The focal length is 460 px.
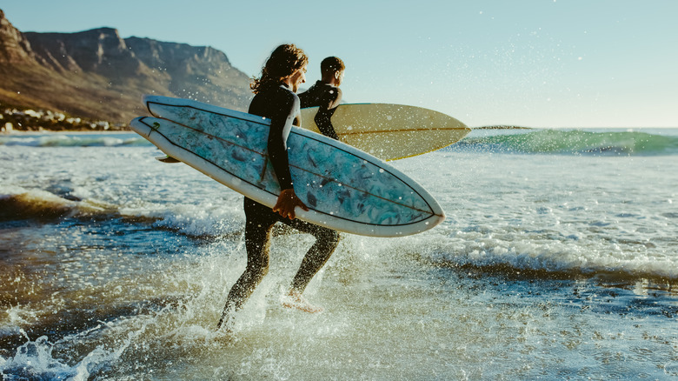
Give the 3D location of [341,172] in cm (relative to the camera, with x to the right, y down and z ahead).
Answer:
(1, -11, 280)

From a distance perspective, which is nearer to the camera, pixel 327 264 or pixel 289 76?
pixel 289 76

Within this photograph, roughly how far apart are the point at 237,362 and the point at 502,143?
19309 mm

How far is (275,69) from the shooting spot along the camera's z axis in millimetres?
2488

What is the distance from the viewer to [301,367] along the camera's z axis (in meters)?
2.31

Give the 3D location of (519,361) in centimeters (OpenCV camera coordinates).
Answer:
(92, 87, 234)

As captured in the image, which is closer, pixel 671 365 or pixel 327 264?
pixel 671 365

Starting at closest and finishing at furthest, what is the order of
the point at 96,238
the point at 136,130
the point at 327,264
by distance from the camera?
the point at 136,130 < the point at 327,264 < the point at 96,238

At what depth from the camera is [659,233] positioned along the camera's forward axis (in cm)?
504

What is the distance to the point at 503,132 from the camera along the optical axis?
22.5 meters

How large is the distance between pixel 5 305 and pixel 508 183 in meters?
8.26

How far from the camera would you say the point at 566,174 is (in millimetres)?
11078

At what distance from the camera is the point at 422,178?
9.40 m

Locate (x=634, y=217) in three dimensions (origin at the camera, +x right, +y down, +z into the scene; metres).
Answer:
(3.73, 0.35, 5.81)

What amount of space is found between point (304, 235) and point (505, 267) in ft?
7.90

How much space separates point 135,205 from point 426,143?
16.7ft

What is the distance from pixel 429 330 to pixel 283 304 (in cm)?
91

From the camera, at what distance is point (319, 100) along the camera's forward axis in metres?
3.13

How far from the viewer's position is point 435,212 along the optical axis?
2.70 m

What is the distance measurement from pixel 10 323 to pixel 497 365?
2950 millimetres

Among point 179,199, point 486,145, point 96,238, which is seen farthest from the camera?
point 486,145

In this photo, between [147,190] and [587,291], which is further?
[147,190]

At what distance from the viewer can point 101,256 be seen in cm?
462
